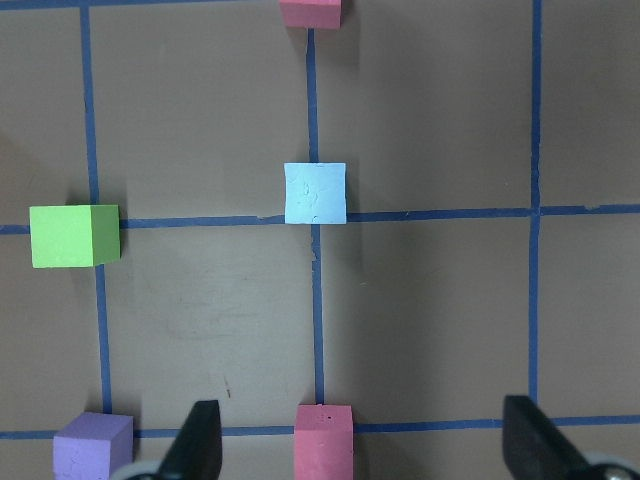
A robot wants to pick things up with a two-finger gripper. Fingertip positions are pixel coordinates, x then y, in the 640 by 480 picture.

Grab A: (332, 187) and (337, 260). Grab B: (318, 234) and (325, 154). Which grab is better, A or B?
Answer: B

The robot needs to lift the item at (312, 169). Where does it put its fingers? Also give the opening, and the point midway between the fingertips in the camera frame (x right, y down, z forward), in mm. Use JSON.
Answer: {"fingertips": [[278, 194], [354, 194]], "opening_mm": 79, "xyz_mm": [-7, -48, 477]}

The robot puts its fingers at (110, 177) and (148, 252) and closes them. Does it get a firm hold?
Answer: No

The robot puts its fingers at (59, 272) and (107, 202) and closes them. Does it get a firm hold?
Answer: Yes

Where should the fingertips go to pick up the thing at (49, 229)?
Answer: [[73, 197], [79, 271]]

